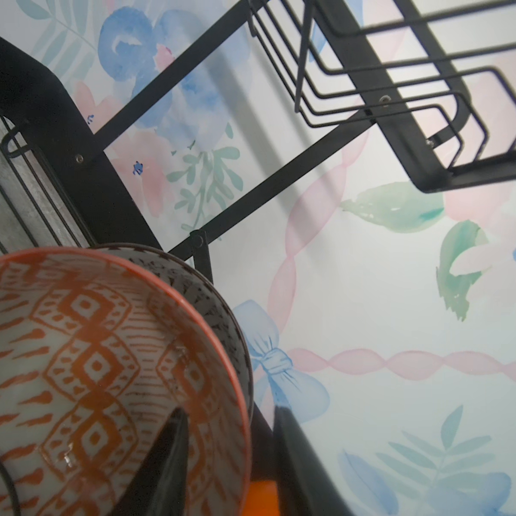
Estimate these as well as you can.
What's the straight-line gap from fingertip to the orange-and-white bowl at (55, 379)? 9.2 centimetres
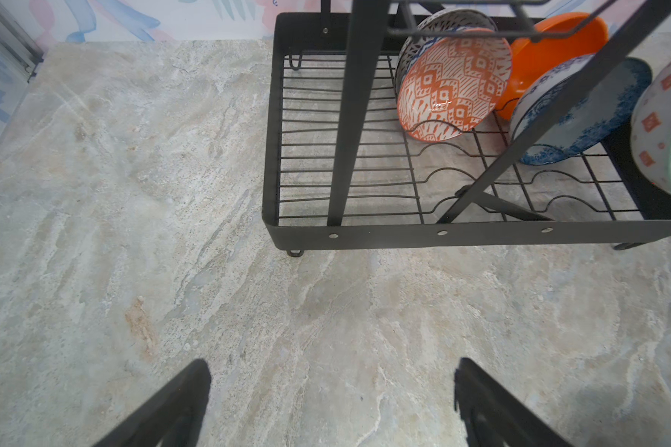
What's the straight-line gap from fingertip to the orange-patterned bowl at (453, 86)? 33.6 centimetres
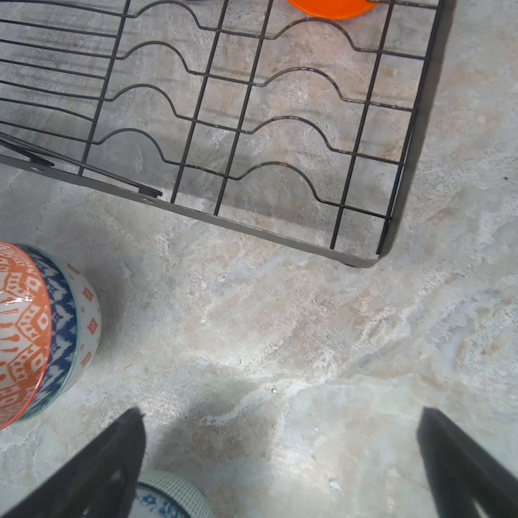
What's the straight-line gap from fingertip to the blue bowl at (169, 495)? 14.0 centimetres
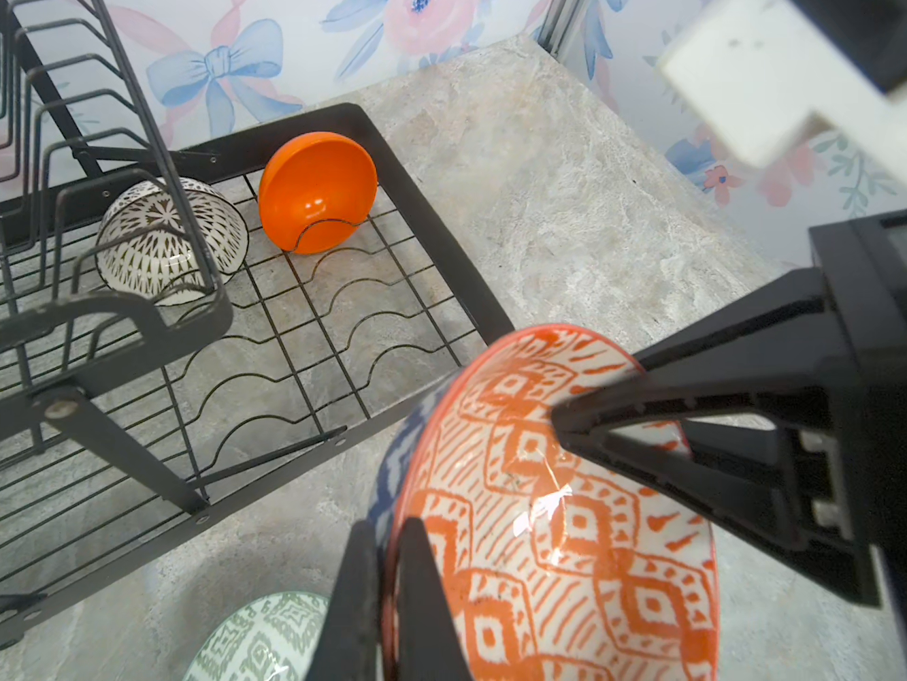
What's the straight-line gap from fingertip to the bowl at (556, 500)? 8.0 centimetres
